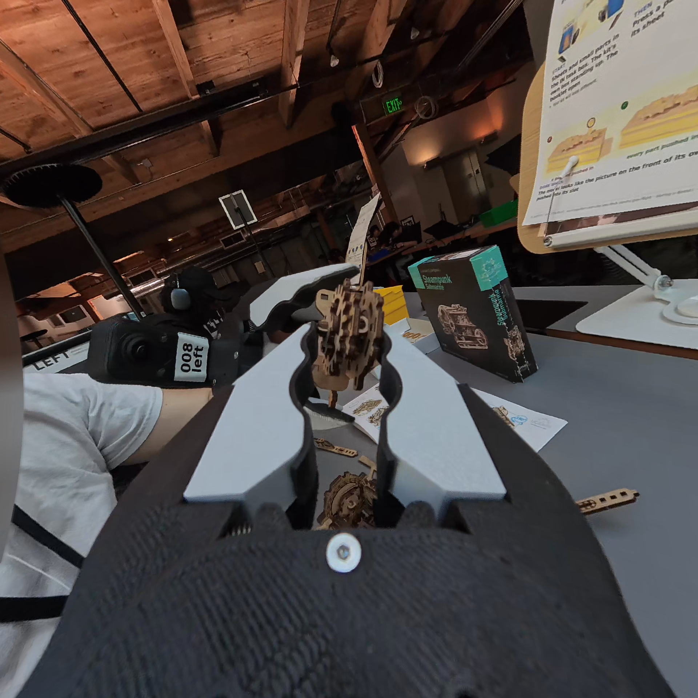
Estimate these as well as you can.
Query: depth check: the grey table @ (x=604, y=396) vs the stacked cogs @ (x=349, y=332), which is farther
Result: The grey table.
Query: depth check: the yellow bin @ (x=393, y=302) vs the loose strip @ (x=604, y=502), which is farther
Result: The yellow bin.
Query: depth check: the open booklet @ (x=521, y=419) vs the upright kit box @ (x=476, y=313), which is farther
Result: The upright kit box.
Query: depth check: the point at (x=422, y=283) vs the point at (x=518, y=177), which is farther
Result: The point at (x=518, y=177).
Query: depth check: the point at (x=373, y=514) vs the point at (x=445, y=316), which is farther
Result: The point at (x=445, y=316).
